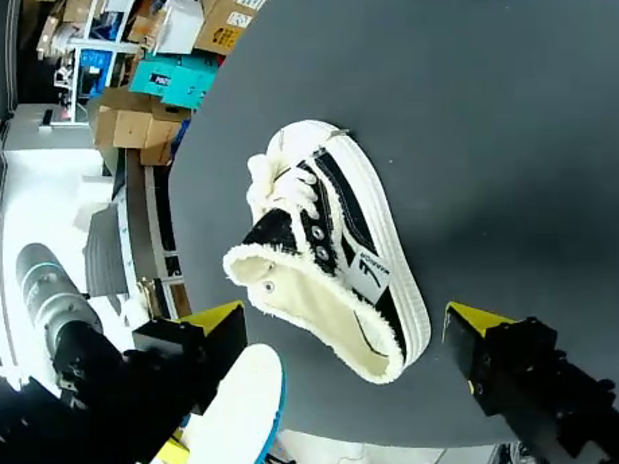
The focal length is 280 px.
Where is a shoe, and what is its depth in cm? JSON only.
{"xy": [319, 262], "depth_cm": 17.9}
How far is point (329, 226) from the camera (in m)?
0.207
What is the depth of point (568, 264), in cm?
15.0
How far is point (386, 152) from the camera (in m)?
0.253
